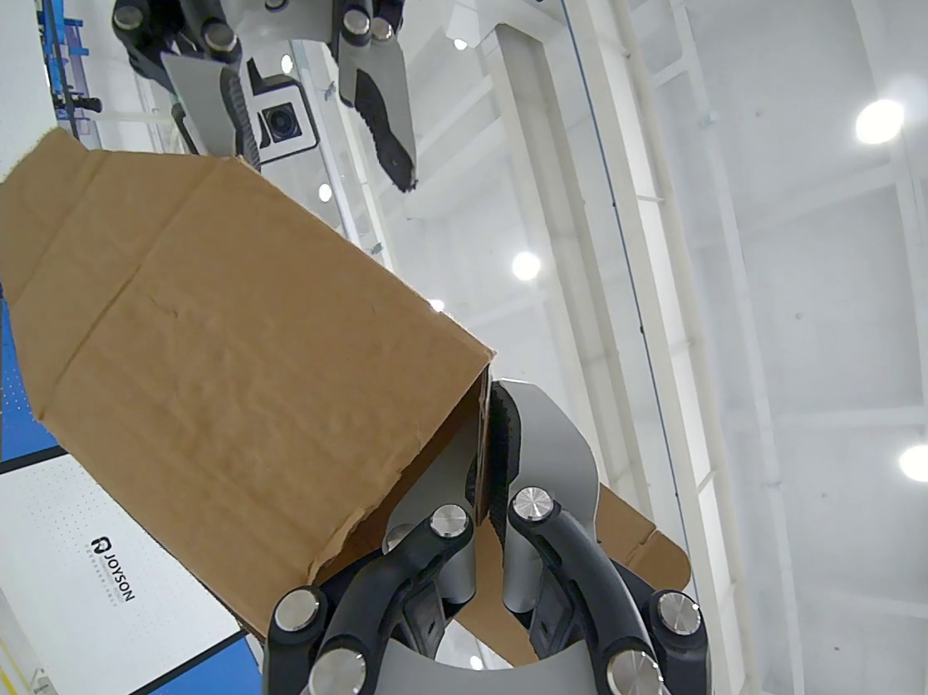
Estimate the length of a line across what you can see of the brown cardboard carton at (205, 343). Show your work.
True size ≈ 8.7 cm
Edge pixels: (99, 482), (307, 212)
Size in pixels = √((307 − 99)² + (482 − 212)²) = 341 px
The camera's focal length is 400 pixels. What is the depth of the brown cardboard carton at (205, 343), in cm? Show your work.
Depth = focal length × true size / size in pixels = 400 × 8.7 / 341 = 10.2 cm
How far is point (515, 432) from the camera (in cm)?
10.2
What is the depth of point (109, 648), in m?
2.050
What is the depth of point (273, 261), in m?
0.104
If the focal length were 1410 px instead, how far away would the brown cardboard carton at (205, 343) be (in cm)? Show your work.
Depth = focal length × true size / size in pixels = 1410 × 8.7 / 341 = 36.0 cm
